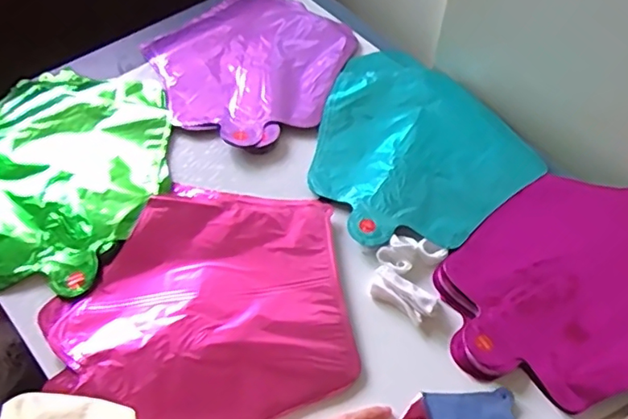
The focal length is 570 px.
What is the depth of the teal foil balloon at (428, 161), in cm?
59.6
